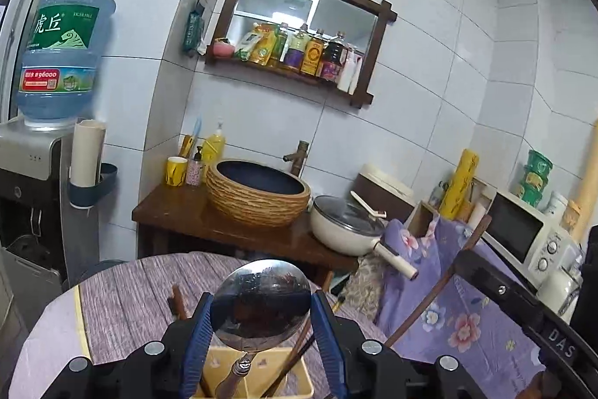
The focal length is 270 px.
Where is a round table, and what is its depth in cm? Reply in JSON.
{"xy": [123, 307], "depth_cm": 45.6}
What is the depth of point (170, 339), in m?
0.083
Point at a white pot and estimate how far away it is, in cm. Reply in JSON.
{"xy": [349, 226], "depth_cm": 83.6}
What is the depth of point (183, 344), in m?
0.081
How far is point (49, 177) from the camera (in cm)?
50.9
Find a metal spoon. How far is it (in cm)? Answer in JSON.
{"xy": [262, 309], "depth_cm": 11.1}
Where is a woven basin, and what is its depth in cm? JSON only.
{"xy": [258, 194], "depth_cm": 80.9}
